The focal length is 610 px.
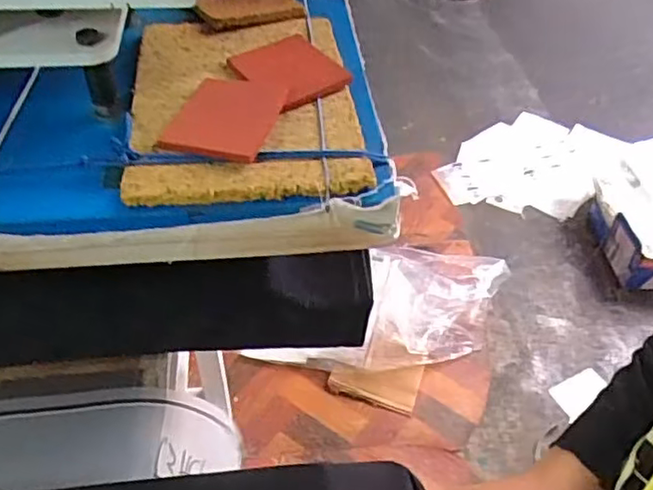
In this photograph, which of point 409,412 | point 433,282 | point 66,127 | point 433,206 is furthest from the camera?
point 433,206

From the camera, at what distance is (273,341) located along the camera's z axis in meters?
0.58

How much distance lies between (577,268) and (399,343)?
2.232 ft

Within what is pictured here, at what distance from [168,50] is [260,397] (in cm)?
105.4

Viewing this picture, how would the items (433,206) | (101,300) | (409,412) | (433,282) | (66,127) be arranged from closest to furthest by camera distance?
1. (66,127)
2. (101,300)
3. (409,412)
4. (433,282)
5. (433,206)

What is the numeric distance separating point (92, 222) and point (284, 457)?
1081 millimetres

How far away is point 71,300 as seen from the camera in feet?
1.84

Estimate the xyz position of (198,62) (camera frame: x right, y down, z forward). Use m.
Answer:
(-0.117, -0.167, 0.563)

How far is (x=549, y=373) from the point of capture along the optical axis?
5.210ft

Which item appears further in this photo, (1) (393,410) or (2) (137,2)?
(1) (393,410)

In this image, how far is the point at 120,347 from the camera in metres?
0.58

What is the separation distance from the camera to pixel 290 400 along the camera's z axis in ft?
4.85

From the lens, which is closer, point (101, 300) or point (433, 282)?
point (101, 300)

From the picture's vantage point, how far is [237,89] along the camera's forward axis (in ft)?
1.68

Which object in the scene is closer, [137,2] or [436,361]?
[137,2]

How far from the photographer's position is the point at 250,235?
0.47 m

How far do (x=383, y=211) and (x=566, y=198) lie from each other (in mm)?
1750

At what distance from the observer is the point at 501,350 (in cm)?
162.2

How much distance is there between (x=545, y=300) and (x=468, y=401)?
438mm

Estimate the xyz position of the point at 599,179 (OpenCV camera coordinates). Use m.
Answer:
(0.913, -0.219, 2.029)

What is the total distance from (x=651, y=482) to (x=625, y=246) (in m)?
1.62

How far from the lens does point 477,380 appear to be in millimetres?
1554

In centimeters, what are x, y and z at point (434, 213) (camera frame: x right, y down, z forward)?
(34.9, -10.0, 197.9)
